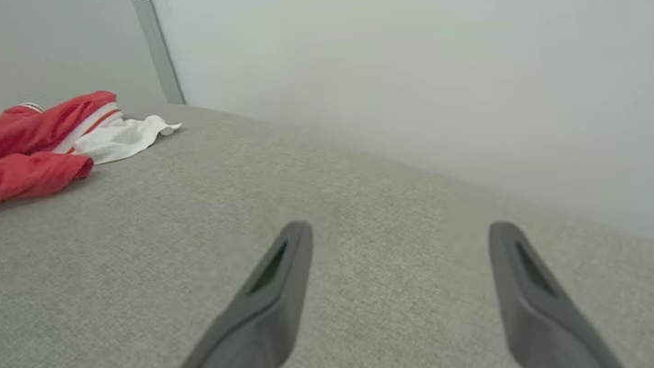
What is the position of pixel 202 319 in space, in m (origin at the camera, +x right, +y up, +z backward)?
(-0.073, -0.079, -0.269)

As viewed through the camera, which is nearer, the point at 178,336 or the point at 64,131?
the point at 178,336

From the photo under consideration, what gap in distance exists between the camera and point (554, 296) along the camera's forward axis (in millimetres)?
77

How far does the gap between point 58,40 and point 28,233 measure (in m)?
0.492

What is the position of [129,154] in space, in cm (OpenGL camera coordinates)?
(-19.4, 2.8, -47.5)

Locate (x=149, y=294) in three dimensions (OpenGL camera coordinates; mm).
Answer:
(-110, -69, -292)

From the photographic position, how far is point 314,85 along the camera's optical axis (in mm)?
668

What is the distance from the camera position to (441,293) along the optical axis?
262 millimetres

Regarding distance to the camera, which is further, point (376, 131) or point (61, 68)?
point (61, 68)

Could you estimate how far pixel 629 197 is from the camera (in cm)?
42.5

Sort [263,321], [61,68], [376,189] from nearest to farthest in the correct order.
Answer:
[263,321]
[376,189]
[61,68]

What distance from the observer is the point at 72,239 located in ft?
1.164

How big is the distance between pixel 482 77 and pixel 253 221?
30.4 centimetres

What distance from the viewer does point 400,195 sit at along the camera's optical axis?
0.369m

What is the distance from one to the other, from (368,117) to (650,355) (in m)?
0.469

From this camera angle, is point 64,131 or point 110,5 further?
point 110,5

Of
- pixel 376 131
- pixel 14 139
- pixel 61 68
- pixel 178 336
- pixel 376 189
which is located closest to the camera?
pixel 178 336

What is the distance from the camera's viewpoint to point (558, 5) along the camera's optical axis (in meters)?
0.401

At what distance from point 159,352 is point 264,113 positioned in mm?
563

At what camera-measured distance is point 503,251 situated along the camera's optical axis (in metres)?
0.090

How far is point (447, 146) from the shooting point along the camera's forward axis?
1.823ft

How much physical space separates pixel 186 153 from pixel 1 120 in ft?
0.509

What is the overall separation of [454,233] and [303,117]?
44.3 cm
